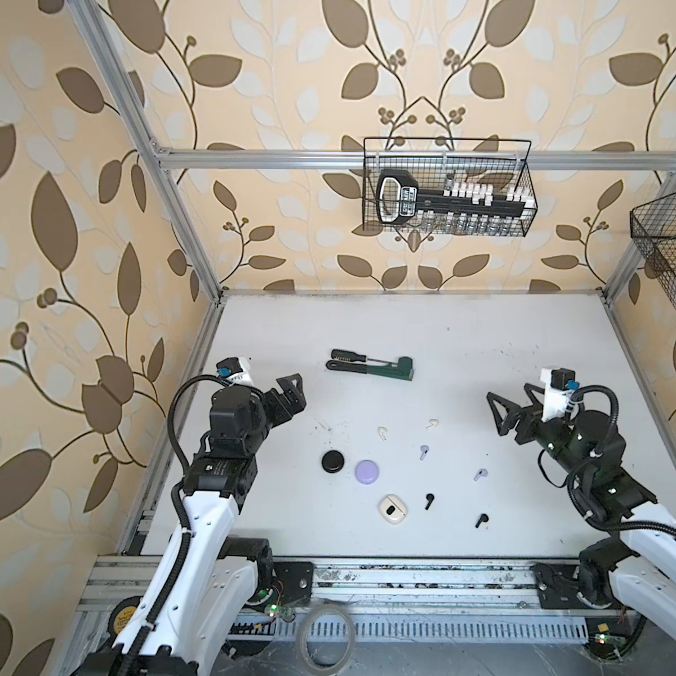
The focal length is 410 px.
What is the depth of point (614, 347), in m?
1.109
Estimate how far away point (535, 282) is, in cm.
123.0
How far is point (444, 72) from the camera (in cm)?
81.1
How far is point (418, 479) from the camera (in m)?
0.883
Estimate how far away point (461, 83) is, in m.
0.821
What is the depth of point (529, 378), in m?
1.044
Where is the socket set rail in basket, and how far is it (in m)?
(459, 205), 0.846 m
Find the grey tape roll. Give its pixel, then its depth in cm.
(304, 622), 68.6 cm
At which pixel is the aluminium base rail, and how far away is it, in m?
(332, 583), 0.768 m
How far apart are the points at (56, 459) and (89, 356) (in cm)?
18.3
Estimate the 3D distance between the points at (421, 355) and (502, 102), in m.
0.597
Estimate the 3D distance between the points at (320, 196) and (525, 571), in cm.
92.4
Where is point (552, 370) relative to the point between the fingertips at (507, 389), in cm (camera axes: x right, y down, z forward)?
4.4, -4.6, -10.6
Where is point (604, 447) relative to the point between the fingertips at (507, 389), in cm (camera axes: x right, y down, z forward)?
7.2, 5.1, -21.7
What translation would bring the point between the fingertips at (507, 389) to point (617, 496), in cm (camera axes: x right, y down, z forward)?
9.9, 12.6, -19.9
